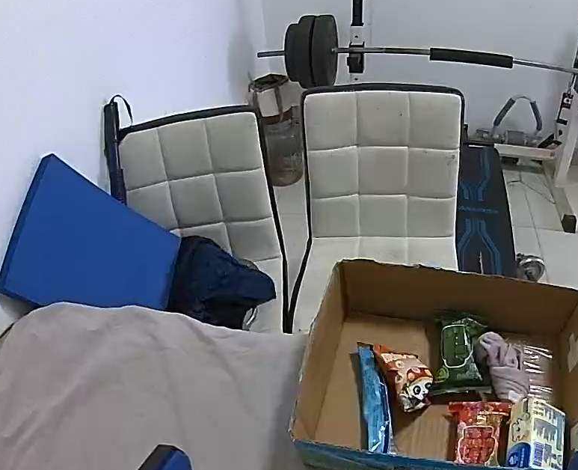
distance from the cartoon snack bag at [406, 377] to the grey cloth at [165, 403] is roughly 32.5 cm
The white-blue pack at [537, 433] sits 40.9 cm from the camera.
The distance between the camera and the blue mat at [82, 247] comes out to 87.4 cm.
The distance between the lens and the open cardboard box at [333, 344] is 58.7 cm.
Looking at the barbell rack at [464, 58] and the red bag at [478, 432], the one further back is the barbell rack.
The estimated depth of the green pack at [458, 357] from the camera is 52.2 cm.
